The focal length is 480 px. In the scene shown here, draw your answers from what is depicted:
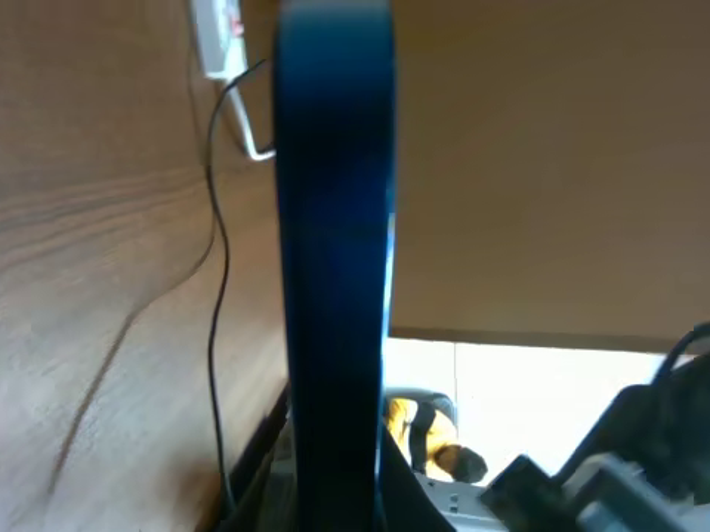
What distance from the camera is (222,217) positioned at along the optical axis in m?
0.509

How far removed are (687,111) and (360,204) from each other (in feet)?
3.071

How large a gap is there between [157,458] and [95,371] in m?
0.112

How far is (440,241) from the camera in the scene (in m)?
0.944

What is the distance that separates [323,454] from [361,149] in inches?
1.48

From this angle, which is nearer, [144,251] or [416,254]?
[144,251]

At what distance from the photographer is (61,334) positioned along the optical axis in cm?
29.6

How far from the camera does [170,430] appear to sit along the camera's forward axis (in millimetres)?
412

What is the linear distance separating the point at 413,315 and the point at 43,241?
2.622 ft

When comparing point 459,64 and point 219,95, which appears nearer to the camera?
point 219,95

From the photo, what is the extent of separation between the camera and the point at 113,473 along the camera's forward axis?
33.9 cm

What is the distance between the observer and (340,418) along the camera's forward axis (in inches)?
2.31

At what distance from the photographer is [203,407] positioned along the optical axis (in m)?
0.466

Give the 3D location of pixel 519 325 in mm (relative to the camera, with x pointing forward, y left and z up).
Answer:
(966, -328, -119)

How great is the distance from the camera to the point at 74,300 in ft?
1.007

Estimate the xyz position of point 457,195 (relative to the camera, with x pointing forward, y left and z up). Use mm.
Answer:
(907, -192, 131)

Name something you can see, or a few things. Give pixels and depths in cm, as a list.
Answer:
- phone [337, 222]: 4.9 cm
- socket [218, 36]: 45.9 cm

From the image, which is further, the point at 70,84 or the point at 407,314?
the point at 407,314
